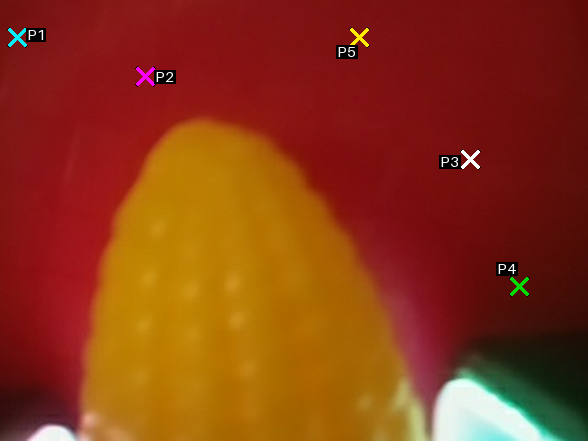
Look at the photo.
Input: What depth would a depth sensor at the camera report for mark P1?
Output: 5.6 centimetres.
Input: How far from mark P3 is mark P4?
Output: 1.7 centimetres.
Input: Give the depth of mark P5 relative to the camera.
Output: 6.0 centimetres.
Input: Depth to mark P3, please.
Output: 6.4 centimetres.
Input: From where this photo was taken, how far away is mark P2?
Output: 5.8 centimetres.
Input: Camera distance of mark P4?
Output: 6.8 centimetres.
